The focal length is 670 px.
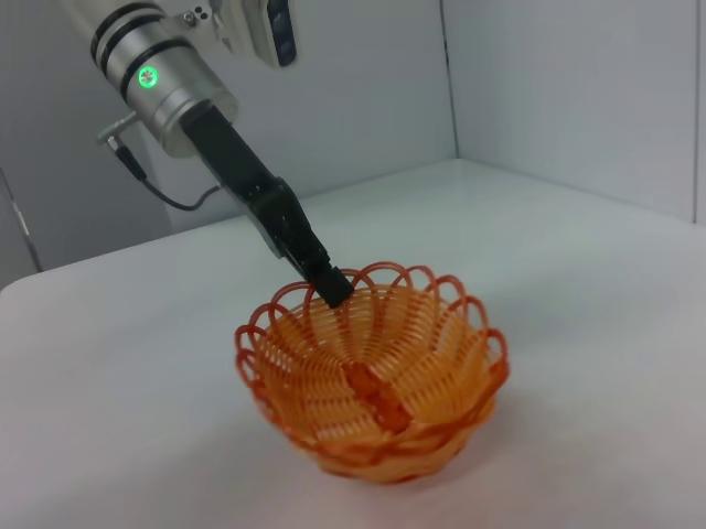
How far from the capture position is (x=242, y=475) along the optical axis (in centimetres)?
36.6

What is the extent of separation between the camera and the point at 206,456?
38.7cm

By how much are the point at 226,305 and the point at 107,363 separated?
10.9 centimetres

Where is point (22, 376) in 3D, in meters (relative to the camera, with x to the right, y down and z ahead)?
(-0.264, 0.086, 0.528)

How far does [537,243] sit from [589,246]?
4.6cm

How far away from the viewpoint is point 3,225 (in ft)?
3.559

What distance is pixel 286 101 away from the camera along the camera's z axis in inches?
32.82

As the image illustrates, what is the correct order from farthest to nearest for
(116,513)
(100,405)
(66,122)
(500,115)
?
(66,122), (500,115), (100,405), (116,513)

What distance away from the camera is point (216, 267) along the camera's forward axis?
685mm

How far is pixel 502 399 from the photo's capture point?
0.388 m

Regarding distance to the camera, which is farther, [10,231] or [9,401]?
[10,231]

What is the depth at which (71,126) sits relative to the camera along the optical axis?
1.004 meters

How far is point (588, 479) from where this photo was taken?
318mm

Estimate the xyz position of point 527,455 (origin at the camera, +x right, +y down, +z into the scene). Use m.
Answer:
(0.085, 0.096, 0.340)

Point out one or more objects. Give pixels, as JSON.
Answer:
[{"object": "basket", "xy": [375, 376]}]

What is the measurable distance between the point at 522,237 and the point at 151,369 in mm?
341

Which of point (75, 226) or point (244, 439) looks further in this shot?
point (75, 226)

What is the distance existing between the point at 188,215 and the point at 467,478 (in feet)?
2.018
